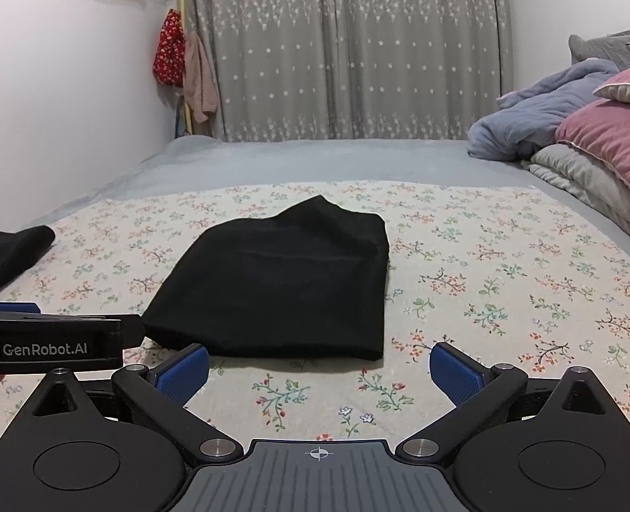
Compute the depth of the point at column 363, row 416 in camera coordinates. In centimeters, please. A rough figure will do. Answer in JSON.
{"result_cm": 20}
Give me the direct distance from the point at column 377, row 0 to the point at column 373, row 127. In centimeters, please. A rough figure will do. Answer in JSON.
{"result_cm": 96}
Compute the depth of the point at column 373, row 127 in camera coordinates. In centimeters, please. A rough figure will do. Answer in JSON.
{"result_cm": 232}
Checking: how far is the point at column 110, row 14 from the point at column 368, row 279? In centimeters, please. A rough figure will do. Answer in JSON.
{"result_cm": 233}
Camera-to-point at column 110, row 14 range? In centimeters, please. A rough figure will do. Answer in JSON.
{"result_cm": 148}
